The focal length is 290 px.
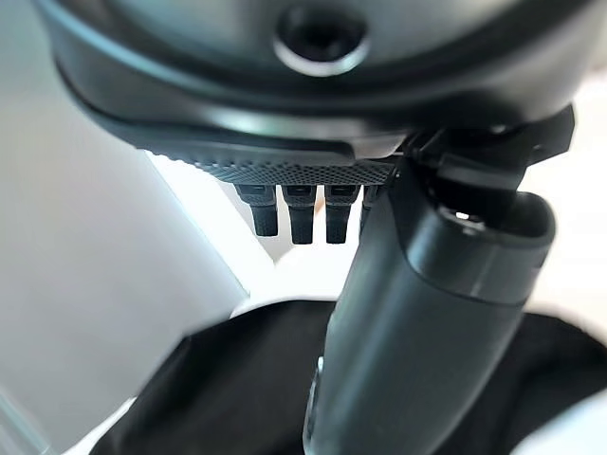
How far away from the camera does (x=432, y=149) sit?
0.06 metres

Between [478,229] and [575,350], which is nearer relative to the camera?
[478,229]

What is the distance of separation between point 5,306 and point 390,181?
1.02 metres

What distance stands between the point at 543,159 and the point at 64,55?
0.09 m

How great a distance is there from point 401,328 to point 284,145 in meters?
0.05

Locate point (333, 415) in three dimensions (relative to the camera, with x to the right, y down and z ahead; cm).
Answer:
(0.5, 5.0, 8.2)

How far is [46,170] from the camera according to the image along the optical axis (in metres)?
0.78

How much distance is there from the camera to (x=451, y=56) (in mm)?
45

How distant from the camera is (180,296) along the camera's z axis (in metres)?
0.89

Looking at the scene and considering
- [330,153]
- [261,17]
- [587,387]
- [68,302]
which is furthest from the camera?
[68,302]

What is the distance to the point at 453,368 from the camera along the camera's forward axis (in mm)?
63

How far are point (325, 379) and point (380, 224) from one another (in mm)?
49

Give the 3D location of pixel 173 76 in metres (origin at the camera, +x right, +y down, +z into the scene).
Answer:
(-0.024, -0.027, 0.048)

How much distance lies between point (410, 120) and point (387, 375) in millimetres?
56

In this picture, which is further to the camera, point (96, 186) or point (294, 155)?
point (96, 186)

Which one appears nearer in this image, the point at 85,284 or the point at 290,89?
the point at 290,89

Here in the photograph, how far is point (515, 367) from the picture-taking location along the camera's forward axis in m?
0.17

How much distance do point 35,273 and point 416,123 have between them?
3.330 ft

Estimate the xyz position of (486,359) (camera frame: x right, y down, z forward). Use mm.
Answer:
(36, 26, 62)

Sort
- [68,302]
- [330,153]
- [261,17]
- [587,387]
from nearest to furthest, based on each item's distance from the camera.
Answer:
[261,17] < [330,153] < [587,387] < [68,302]

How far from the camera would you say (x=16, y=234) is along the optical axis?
0.73m

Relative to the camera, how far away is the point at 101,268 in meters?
0.81

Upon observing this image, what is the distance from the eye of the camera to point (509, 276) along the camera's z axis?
5.4cm
